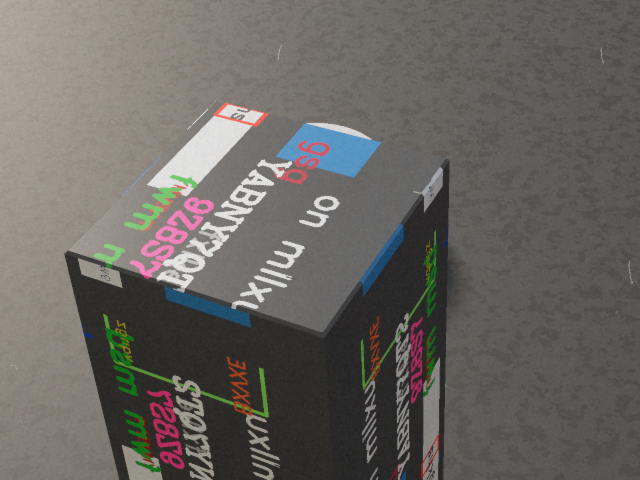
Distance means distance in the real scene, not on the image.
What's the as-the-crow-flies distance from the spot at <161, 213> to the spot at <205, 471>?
76 mm.

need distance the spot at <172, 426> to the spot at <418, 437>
82 mm.

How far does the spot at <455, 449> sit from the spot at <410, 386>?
170 mm.

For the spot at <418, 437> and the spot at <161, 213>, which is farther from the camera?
The spot at <418, 437>.

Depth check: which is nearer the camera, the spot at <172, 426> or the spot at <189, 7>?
The spot at <172, 426>.

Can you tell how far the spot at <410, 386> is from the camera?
358 mm.

